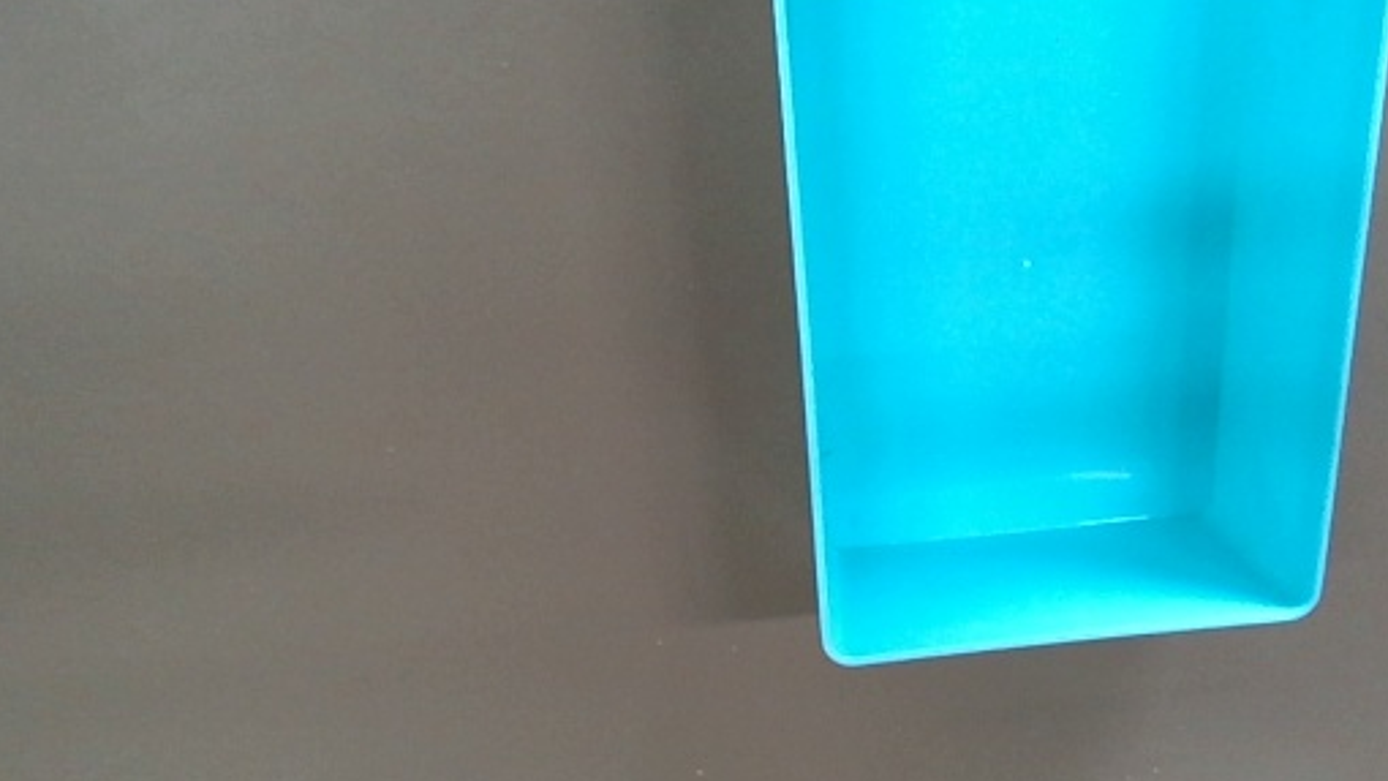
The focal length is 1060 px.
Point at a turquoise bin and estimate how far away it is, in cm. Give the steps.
Position in the image: (1081, 121)
Edge pixels: (797, 291), (1362, 252)
Size in the image = √((1362 − 797)² + (291 − 252)²) = 566 px
Real size ≈ 25.7 cm
Distance from the camera = focal length × real size / size in the image = 1060 × 25.7 / 566 = 48.1 cm
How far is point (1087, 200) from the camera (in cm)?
52.8
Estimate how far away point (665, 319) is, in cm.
53.4
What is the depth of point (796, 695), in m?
0.62
